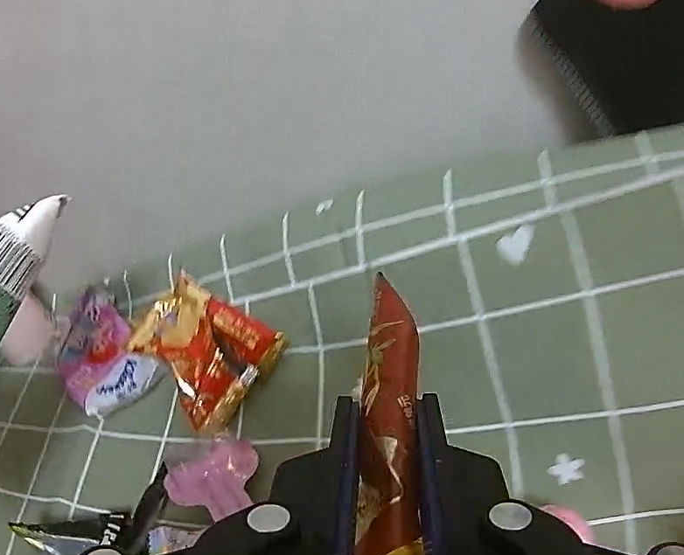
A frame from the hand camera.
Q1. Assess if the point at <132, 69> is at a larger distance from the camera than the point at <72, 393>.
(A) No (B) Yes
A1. A

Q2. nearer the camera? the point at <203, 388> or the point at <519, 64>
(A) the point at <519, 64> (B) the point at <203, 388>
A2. A

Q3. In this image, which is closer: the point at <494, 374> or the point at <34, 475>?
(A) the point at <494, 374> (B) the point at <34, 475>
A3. A

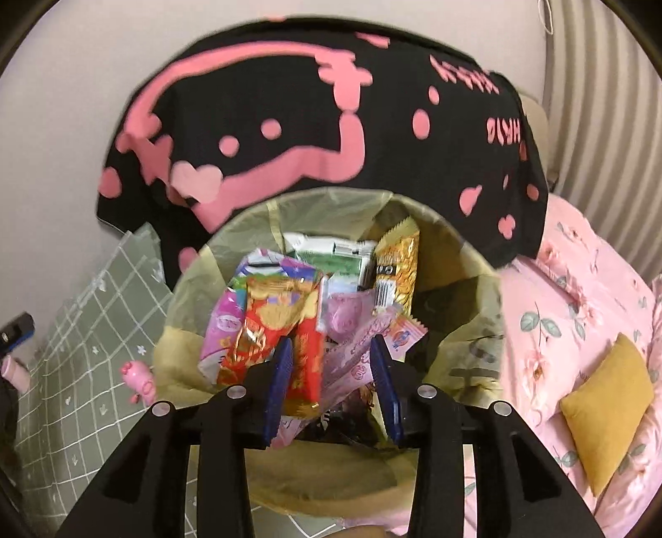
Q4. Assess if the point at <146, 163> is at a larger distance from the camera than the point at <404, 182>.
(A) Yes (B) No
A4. B

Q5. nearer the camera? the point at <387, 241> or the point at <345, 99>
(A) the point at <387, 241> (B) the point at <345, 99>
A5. A

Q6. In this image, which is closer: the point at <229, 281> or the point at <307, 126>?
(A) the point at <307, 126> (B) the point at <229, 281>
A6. B

